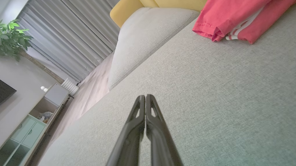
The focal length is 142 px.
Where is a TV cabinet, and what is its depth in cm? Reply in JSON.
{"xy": [17, 134], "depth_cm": 179.6}
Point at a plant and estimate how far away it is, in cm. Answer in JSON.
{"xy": [8, 37], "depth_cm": 254.3}
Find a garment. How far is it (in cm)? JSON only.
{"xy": [247, 2], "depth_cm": 18.8}
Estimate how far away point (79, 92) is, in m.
3.128
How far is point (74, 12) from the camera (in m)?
3.243
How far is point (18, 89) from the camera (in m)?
2.528
